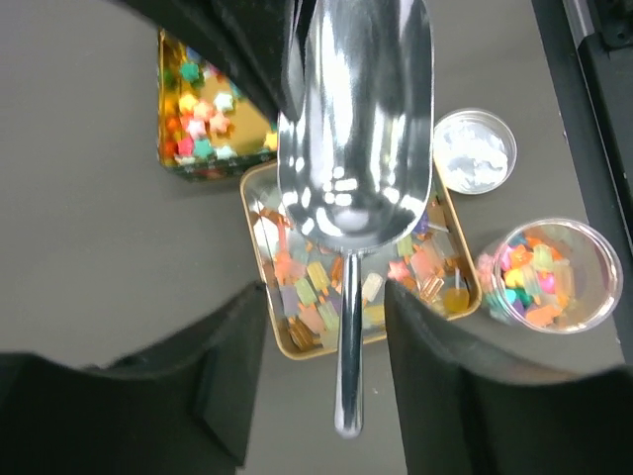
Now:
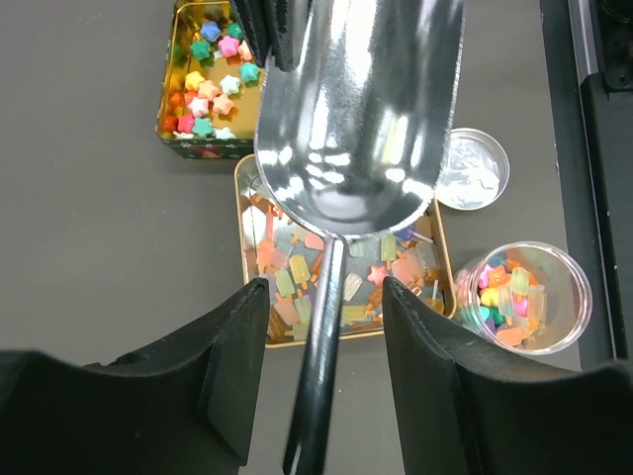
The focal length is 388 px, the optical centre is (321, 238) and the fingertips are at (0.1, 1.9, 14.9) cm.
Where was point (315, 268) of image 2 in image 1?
[334, 273]
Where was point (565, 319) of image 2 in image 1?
[595, 290]
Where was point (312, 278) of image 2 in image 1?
[332, 283]
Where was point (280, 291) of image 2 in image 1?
[302, 300]
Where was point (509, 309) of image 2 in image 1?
[536, 287]
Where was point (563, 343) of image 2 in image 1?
[597, 318]
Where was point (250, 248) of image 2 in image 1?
[267, 263]
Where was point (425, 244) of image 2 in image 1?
[441, 234]
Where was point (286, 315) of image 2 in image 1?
[311, 323]
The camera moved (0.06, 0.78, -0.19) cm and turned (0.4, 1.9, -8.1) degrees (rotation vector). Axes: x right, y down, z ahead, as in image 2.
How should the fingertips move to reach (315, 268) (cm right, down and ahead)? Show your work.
Match in image 1: (334, 273)
Lens distortion: small
With the camera's turn undone = (334, 273) rotated by (-0.4, -1.9, 8.1) degrees = (316, 276)
Shift in y = 276 - 268 = 8 px, too small to triangulate
Estimated depth ≈ 39.5 cm
Right of the camera = (x - centre x) · depth / focal length = (315 - 321) · 39.5 / 388 = -0.6 cm
Down from the camera = (y - centre y) · depth / focal length = (268 - 238) · 39.5 / 388 = 3.1 cm
Offset = (right, down, depth) - fingertips = (-0.6, 3.1, 39.5) - (0.1, 1.9, 14.9) = (-0.7, 1.2, 24.6) cm
Would the fingertips close on that exact spot? no
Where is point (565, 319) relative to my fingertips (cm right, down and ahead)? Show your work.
Match in image 1: (595, 290)
Lens distortion: small
With the camera's turn undone = (595, 290) rotated by (-0.4, -1.9, 8.1) degrees = (567, 328)
Shift in y = 328 - 319 = 9 px, too small to triangulate
Estimated depth ≈ 30.5 cm
Right of the camera ≈ 19.4 cm
Down from the camera ≈ 6.5 cm
Offset = (right, down, depth) - fingertips = (19.4, 6.5, 30.5) - (0.1, 1.9, 14.9) = (19.3, 4.6, 15.6) cm
Would the fingertips close on that exact spot? no
